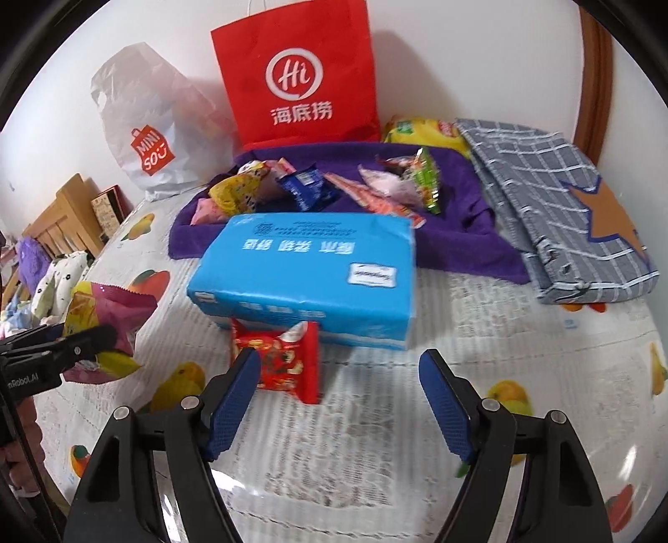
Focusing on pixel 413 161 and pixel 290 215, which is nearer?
pixel 290 215

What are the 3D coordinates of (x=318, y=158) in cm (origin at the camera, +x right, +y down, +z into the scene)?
(-3.2, -18.8, 35.3)

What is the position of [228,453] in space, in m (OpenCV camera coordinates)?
(-0.075, 0.114, 0.133)

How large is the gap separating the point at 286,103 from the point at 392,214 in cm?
24.4

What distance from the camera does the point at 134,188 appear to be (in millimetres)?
556

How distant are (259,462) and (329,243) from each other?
5.92 inches

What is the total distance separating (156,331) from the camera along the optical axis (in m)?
0.206

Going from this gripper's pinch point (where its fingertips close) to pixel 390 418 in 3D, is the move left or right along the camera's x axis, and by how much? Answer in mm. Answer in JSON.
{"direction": "right", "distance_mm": 31}

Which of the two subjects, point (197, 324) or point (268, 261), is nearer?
point (268, 261)

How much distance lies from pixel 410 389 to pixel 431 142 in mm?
341

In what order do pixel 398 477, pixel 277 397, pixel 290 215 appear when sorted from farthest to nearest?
pixel 290 215 > pixel 277 397 > pixel 398 477

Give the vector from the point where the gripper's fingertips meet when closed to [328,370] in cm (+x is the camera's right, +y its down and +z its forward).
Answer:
(-0.9, 2.3, 4.2)

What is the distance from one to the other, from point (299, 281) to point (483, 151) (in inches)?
10.94

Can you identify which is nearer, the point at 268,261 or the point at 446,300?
the point at 268,261

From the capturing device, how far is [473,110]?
357 mm

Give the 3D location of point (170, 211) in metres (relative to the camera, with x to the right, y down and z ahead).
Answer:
(-0.286, -0.122, 0.352)

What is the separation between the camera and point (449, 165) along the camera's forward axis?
29.5 centimetres

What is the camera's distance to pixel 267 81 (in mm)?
275

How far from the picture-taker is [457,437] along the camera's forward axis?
0.067 m

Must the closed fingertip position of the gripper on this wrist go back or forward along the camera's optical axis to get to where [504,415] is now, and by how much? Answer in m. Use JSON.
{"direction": "back", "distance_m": 0.067}

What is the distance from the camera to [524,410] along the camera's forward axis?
0.129m

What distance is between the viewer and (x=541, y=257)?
17.1cm

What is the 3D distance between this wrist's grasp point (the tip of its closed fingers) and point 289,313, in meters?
0.042

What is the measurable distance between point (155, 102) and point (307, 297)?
0.400m

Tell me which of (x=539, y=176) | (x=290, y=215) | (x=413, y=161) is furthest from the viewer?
(x=539, y=176)

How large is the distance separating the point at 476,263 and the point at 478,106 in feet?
1.245

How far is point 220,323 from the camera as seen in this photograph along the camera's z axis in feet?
0.618
